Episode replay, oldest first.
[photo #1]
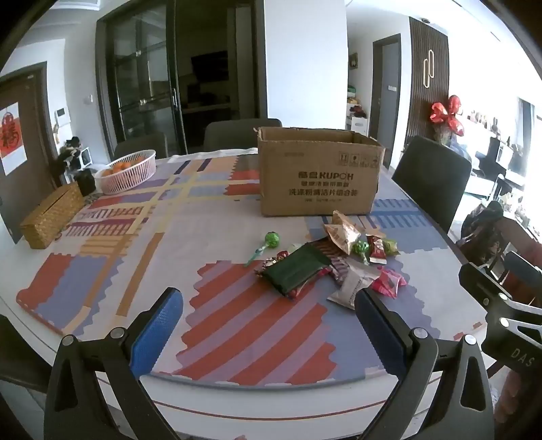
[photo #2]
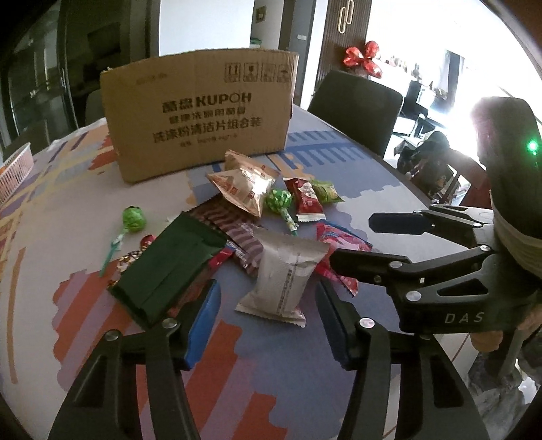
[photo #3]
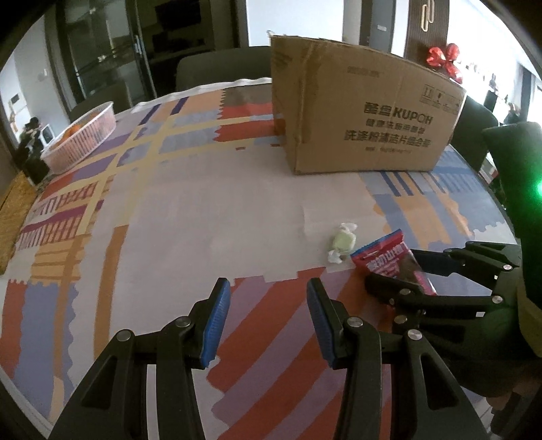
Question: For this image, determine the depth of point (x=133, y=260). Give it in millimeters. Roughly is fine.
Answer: 174 mm

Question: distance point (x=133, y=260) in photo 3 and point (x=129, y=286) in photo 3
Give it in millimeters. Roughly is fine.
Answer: 28 mm

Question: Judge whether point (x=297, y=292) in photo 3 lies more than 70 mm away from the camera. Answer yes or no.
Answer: Yes

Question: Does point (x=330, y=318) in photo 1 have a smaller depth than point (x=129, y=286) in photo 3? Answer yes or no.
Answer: No

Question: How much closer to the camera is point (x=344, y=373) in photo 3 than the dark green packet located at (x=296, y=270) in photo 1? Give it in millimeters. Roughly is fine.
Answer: 150 mm

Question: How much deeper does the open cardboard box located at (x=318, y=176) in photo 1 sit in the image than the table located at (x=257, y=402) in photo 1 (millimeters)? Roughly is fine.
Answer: 193 mm

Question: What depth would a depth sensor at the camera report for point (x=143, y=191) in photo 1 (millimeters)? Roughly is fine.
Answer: 545 mm

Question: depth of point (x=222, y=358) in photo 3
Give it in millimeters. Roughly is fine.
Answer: 127 mm

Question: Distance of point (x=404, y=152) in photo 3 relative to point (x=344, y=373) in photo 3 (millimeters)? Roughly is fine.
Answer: 248 mm

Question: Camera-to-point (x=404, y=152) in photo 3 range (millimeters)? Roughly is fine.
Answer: 208 mm

